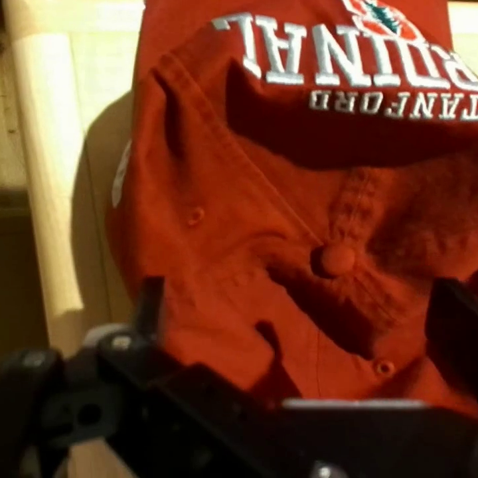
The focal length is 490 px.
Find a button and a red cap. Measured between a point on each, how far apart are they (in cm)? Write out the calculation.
Button: at (337, 257), depth ≈ 21.0 cm
Red cap: at (334, 178), depth ≈ 20.9 cm
Difference in the image plane ≈ 3.4 cm
Depth difference = 21.0 − 20.9 = 0.1 cm
Distance = √(difference in the image plane² + depth difference²) = √(3.4² + 0.1²) = 3.4 cm
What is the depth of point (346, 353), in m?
0.215
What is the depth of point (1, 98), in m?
0.935
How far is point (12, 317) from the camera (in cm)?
26.4
